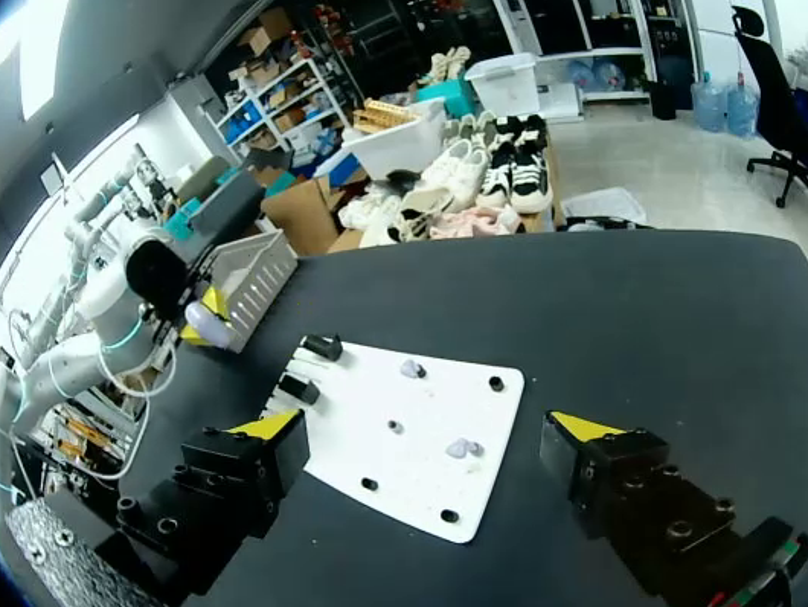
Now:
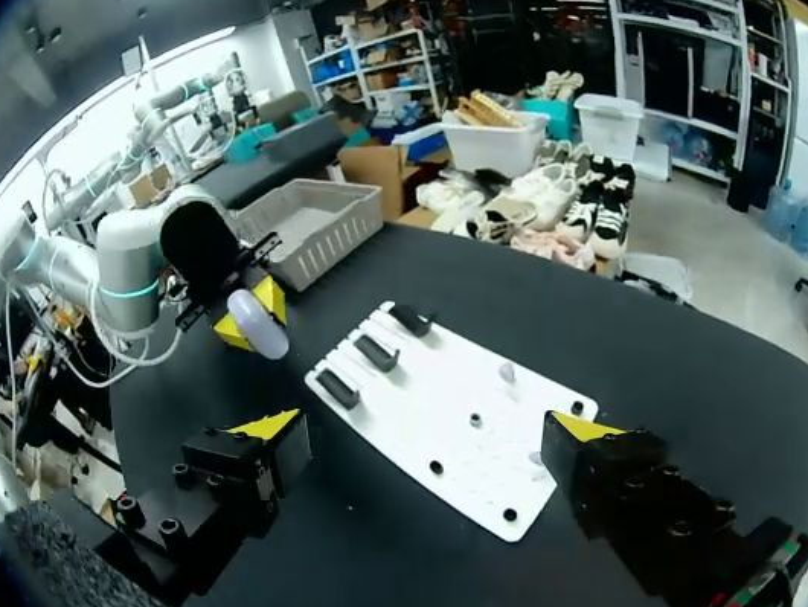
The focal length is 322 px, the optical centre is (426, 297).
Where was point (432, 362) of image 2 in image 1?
[349, 381]
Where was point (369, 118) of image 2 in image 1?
[289, 159]
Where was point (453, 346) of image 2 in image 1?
[366, 359]
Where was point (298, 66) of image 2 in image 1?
[208, 132]
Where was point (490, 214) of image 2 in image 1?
[405, 213]
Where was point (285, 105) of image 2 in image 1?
[206, 175]
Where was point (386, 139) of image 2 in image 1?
[309, 175]
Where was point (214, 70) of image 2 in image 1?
[123, 167]
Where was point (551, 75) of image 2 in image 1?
[436, 58]
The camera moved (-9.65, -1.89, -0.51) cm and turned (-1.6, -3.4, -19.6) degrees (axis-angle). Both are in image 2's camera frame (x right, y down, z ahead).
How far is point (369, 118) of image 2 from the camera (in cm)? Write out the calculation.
Same point in image 1: (289, 159)
Lens distortion: too large to triangulate
Depth by eye ≈ 342.9 cm
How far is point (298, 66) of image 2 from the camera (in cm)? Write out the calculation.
Same point in image 1: (208, 132)
Lens distortion: too large to triangulate
Depth by eye ≈ 367.7 cm
